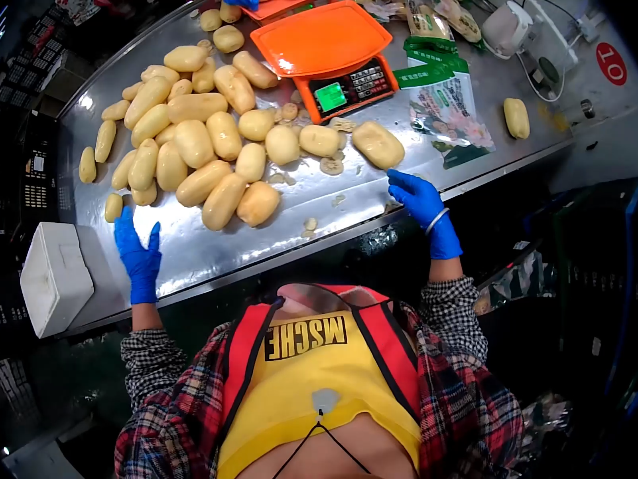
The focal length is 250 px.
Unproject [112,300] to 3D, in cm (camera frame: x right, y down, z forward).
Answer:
(-74.3, 22.6, 63.4)

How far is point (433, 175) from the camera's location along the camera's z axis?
0.536 meters

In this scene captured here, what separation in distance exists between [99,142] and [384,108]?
35.06 inches

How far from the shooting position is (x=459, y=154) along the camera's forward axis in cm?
52.8

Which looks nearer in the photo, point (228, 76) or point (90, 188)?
point (228, 76)

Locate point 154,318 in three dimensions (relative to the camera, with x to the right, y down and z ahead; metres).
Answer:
(-0.296, 0.146, 0.359)

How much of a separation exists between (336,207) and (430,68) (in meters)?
0.506

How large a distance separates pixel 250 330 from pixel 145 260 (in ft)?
0.962

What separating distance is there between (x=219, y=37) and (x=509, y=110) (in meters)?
0.885

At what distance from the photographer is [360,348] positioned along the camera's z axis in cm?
21.3

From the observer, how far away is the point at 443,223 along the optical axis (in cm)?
36.3

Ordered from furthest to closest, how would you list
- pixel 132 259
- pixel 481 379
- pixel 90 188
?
pixel 90 188
pixel 132 259
pixel 481 379

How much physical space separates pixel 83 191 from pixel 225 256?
67.9 centimetres

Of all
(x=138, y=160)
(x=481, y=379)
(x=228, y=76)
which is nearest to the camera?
(x=481, y=379)

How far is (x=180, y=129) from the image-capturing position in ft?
1.444

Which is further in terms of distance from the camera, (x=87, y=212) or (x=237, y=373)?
(x=87, y=212)

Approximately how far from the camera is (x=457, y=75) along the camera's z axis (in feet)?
1.691

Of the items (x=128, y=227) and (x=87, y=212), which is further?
(x=87, y=212)

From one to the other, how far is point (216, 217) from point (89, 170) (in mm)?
590

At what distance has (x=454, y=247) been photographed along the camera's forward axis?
36.6cm

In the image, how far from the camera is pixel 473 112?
1.687 ft

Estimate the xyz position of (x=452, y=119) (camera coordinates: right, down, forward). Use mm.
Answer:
(357, -310, 520)

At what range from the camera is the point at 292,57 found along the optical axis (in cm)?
42.9
